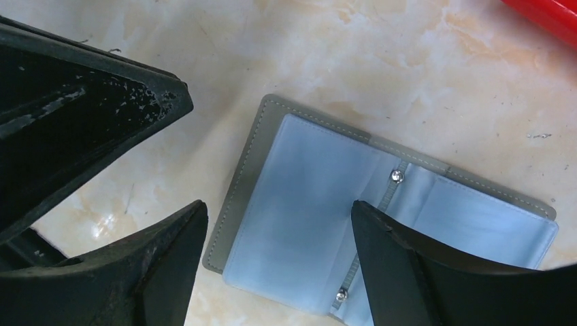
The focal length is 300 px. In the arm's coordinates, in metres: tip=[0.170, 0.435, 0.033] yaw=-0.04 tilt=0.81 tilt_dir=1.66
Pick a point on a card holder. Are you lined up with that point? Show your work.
Card holder: at (315, 166)
Where the gripper would land, going straight down: (284, 200)
Gap right in the image ≈ 0.017 m
Gap up in the image ≈ 0.020 m
Image right, in the arm's axes = (cos(yaw), sin(yaw)) = (cos(-0.04), sin(-0.04)) = (0.999, -0.040)
Image up, in the arm's axes = (-sin(yaw), cos(yaw)) = (0.040, 0.999)
Move = gap right · image right + gap up · image up = 0.017 · (0.999, -0.040) + 0.020 · (0.040, 0.999) = (0.018, 0.019) m
Target = tip + move = (0.170, 0.435) + (0.018, 0.019) = (0.188, 0.454) m
Distance to move = √(0.018² + 0.019²) = 0.026 m
Lined up (within 0.02 m)? 0.026 ≥ 0.02, so no
